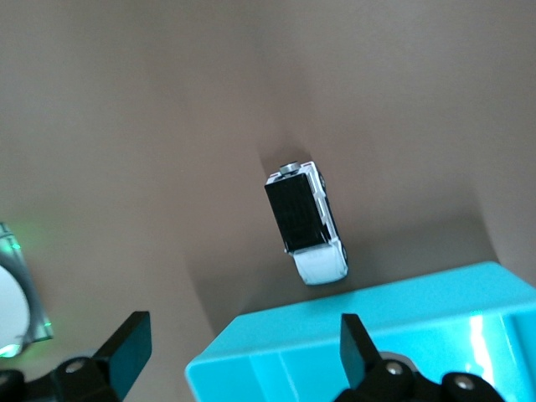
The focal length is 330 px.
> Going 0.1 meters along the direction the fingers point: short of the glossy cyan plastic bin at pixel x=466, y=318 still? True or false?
false
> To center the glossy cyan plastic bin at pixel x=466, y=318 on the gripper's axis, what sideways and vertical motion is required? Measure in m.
right by 0.156 and down by 0.034
